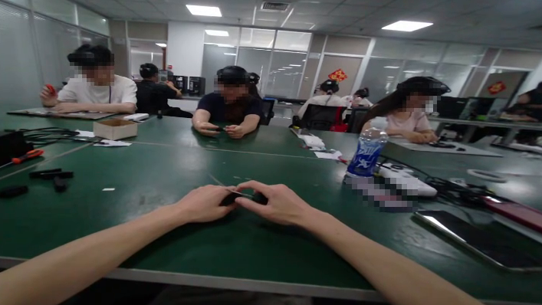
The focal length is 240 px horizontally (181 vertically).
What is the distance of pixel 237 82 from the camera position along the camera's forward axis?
1.17 m

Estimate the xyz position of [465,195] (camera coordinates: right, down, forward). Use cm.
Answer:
(49.3, 14.3, 72.8)

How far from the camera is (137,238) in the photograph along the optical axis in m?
0.30

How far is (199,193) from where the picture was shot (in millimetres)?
390

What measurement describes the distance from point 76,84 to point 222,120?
1.04 m

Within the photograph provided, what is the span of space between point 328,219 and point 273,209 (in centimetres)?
8.4

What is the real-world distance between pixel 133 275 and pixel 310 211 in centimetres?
27.2

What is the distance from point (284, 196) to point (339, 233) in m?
0.10

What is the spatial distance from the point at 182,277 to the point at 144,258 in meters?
0.06

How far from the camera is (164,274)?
0.957ft

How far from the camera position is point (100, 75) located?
122.2 centimetres

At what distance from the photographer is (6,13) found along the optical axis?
265.2cm

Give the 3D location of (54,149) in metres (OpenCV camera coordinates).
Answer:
(-0.656, -0.011, 0.620)

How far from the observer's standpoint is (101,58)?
1174 mm

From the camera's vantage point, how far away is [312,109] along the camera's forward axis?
272.5 cm

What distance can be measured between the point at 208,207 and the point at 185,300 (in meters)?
0.24

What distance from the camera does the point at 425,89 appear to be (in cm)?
148.6

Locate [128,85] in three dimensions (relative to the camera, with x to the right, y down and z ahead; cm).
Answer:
(-90.1, -56.1, 134.3)
